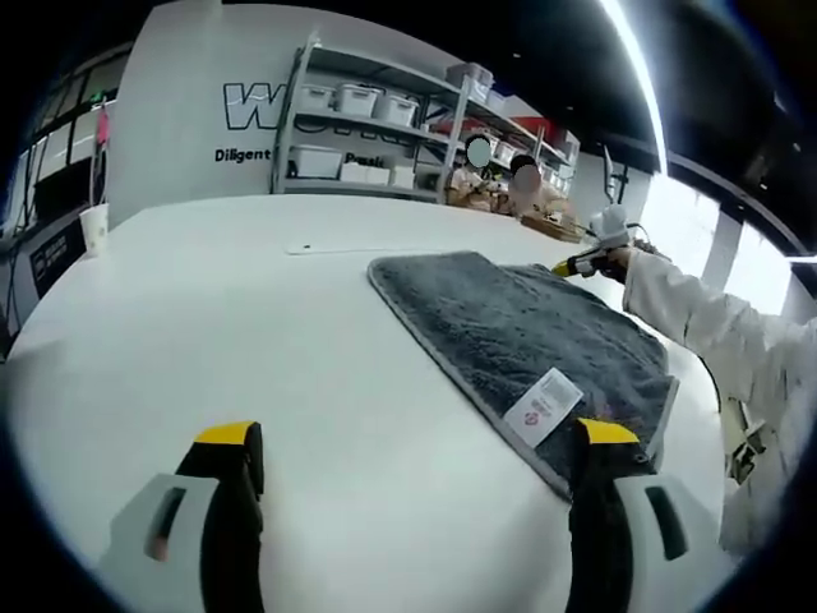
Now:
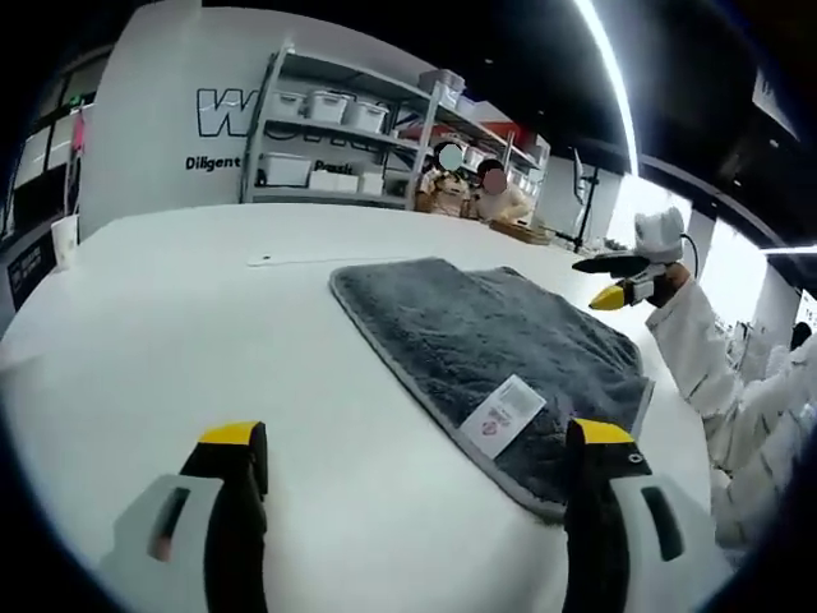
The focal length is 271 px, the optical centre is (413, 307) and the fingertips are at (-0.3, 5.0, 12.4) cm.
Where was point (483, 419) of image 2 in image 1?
[525, 409]
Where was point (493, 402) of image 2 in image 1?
[535, 394]
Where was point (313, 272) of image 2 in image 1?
[351, 262]
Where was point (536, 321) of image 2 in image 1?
[569, 316]
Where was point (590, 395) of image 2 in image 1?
[621, 390]
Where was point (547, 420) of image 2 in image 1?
[583, 412]
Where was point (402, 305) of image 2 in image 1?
[443, 297]
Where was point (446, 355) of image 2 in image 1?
[488, 347]
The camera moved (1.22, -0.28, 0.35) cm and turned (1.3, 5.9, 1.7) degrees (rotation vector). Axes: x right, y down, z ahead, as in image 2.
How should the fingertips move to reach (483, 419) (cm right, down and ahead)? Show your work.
Same point in image 1: (525, 409)
Lens distortion: too large to triangulate
Depth by eye ≈ 15.0 cm
Right of the camera ≈ 4.2 cm
Down from the camera ≈ 6.8 cm
From the fingertips = (right, down, depth) - fingertips = (4.2, 6.8, 15.0) - (-0.3, 5.0, 12.4) = (4.5, 1.8, 2.6) cm
Is that point where the fingertips would close? no
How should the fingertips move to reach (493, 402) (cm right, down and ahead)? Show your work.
Same point in image 1: (535, 394)
Lens distortion: too large to triangulate
Depth by eye ≈ 15.7 cm
Right of the camera ≈ 5.0 cm
Down from the camera ≈ 6.0 cm
From the fingertips = (right, down, depth) - fingertips = (5.0, 6.0, 15.7) - (-0.3, 5.0, 12.4) = (5.3, 1.0, 3.3) cm
Is that point where the fingertips would close? no
